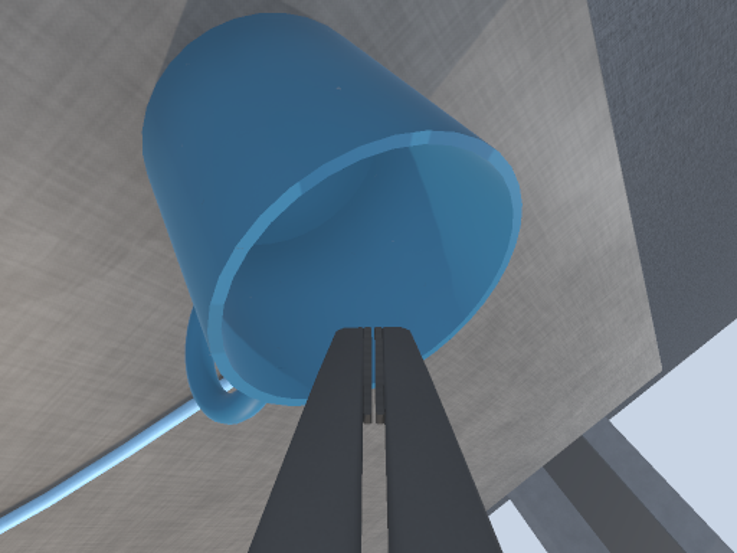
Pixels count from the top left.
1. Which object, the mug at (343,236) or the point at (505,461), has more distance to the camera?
the point at (505,461)
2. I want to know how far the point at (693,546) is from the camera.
1711 mm
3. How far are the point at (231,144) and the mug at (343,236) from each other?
94 mm
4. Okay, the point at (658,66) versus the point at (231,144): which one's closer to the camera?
the point at (231,144)
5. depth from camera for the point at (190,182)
114 mm
